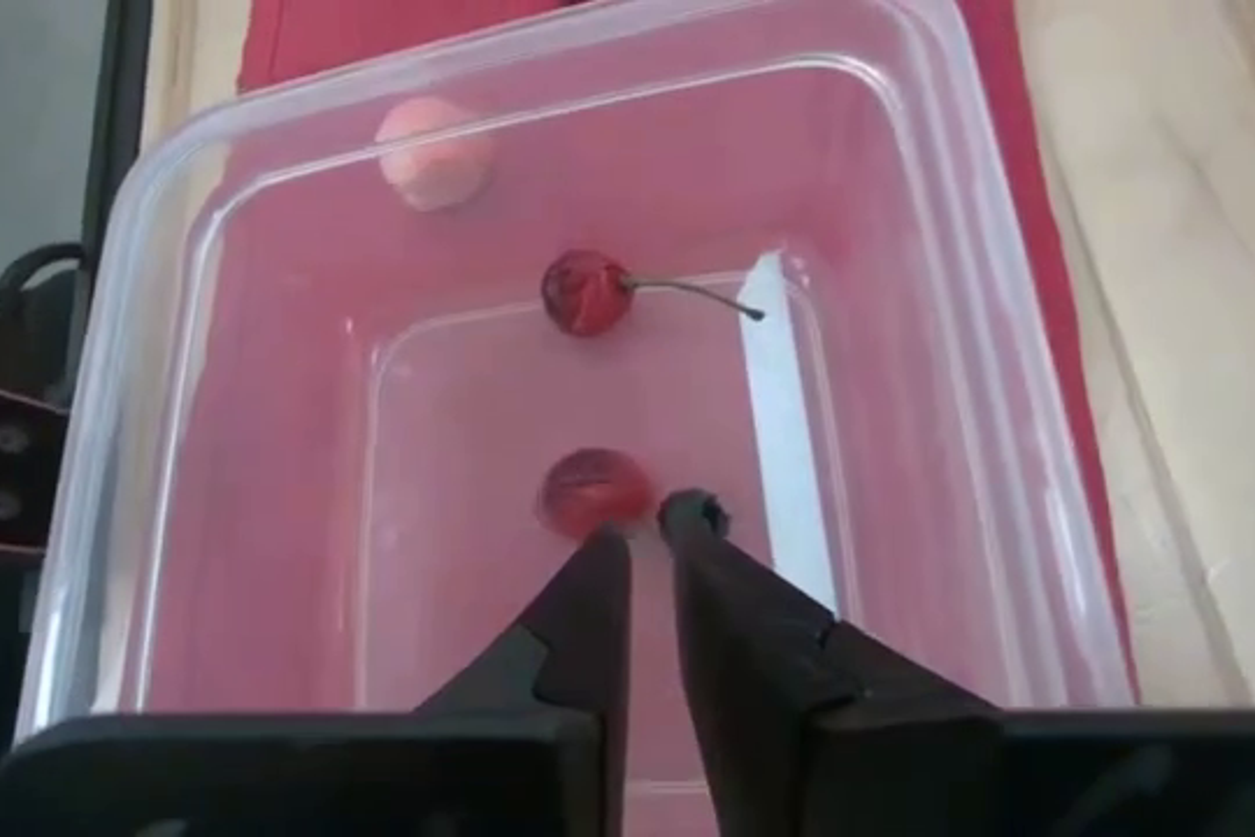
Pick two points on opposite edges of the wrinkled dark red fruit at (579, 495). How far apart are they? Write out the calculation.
Real size ≈ 2.7 cm
Opposite edges: (536, 509), (645, 474)
Size in pixels = sqrt((645 - 536)^2 + (509 - 474)^2) = 114 px
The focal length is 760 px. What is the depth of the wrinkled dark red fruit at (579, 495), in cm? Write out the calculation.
Depth = focal length * real size / size in pixels = 760 * 2.7 / 114 = 18.0 cm
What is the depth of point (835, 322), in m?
0.18
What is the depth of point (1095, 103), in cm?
18.0
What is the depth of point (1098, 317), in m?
0.17
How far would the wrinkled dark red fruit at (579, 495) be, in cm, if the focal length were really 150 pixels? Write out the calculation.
Depth = focal length * real size / size in pixels = 150 * 2.7 / 114 = 3.6 cm
